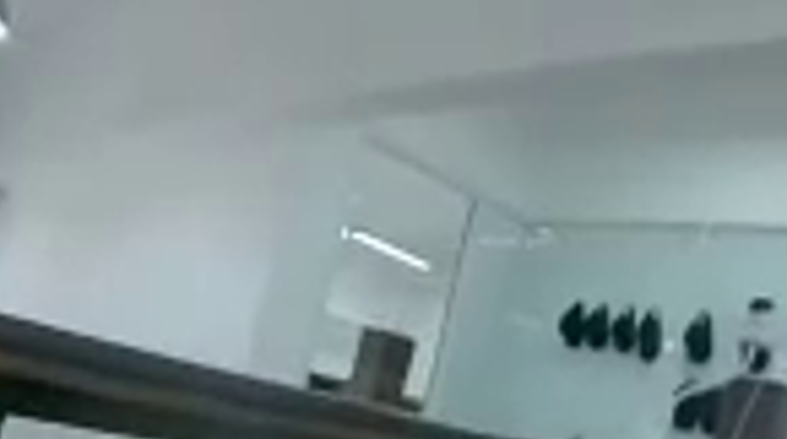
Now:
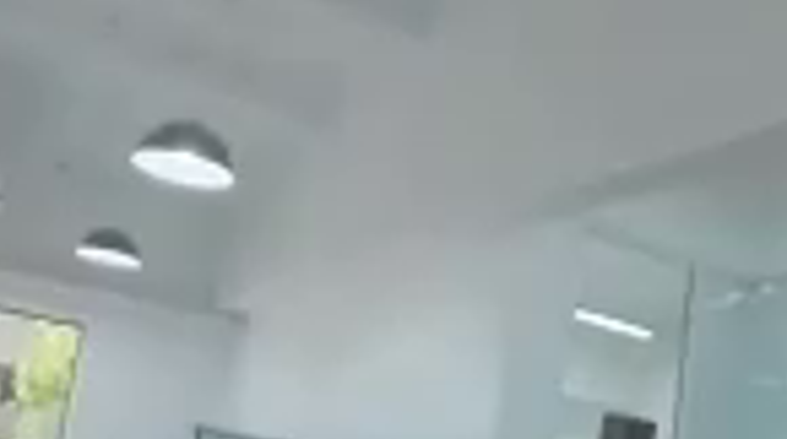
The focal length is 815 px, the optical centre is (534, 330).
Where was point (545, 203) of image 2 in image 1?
[334, 106]
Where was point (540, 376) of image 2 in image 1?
[304, 290]
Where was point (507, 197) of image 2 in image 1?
[296, 95]
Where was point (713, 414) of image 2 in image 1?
[475, 347]
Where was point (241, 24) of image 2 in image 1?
out of view
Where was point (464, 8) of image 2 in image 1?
out of view
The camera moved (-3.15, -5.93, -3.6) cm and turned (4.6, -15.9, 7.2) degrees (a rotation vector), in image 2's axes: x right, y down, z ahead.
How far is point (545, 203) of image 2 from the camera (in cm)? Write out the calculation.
Same point in image 1: (334, 106)
Lens distortion: too large to triangulate
Depth by eye ≈ 339.0 cm
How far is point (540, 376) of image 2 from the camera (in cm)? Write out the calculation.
Same point in image 1: (304, 290)
Lens distortion: small
With the camera's turn undone = (304, 290) rotated by (-4.6, 15.9, -7.2) degrees = (537, 370)
Disparity in y = 370 − 376 = -6 px, too small to triangulate
Depth by eye ≈ 389.3 cm
